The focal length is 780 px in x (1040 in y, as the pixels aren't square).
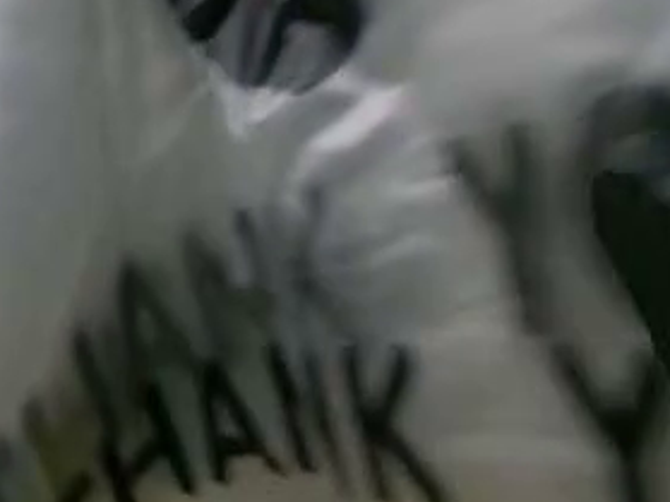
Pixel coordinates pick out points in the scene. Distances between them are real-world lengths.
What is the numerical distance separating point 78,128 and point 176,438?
68mm

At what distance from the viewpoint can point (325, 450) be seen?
7.93 inches

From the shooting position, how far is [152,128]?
0.184 metres

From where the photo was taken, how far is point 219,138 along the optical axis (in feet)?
0.617

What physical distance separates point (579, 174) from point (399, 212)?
0.041 m

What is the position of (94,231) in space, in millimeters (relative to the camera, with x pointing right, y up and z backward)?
(-58, 3, -184)

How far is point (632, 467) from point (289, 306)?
0.079 metres

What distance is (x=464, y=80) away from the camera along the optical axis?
0.151 m

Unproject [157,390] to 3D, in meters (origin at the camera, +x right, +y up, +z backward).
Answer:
(-0.046, -0.027, -0.201)

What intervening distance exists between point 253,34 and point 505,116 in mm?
59

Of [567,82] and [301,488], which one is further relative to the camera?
[301,488]

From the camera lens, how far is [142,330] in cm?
19.6

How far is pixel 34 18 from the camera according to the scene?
6.72 inches

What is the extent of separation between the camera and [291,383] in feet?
0.655

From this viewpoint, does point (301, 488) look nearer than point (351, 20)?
No

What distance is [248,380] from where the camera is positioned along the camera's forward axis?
202mm

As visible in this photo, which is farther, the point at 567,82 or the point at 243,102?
the point at 243,102

